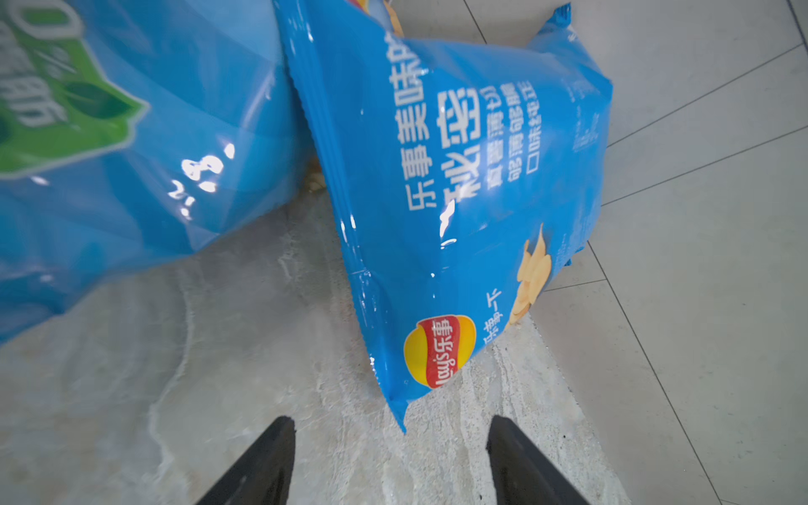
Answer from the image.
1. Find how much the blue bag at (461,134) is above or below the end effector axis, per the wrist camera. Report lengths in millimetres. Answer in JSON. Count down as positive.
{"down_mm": -83}
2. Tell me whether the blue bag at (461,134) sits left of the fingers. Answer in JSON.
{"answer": false}
